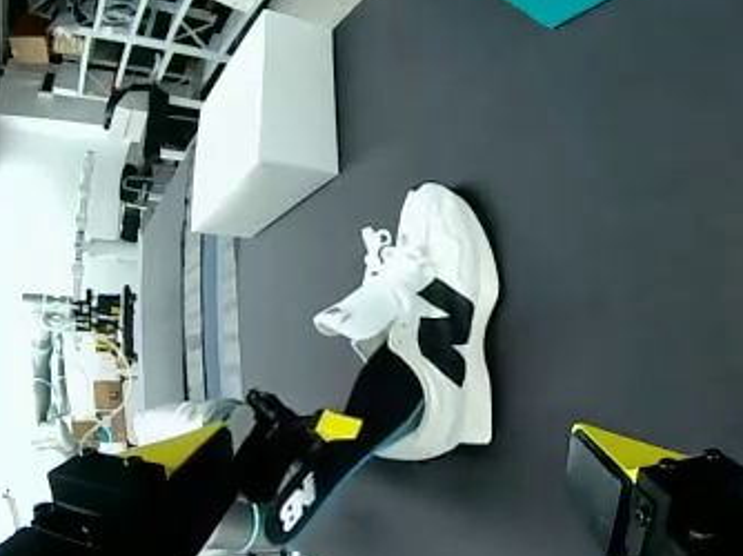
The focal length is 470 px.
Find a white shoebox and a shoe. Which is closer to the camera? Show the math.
White shoebox: pixel (268, 147), depth ≈ 64.8 cm
Shoe: pixel (426, 299), depth ≈ 45.0 cm
Compare the depths: 45.0 < 64.8
Closer to the camera: shoe
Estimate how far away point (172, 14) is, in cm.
352.6
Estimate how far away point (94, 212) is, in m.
3.746
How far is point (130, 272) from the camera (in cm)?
375.0
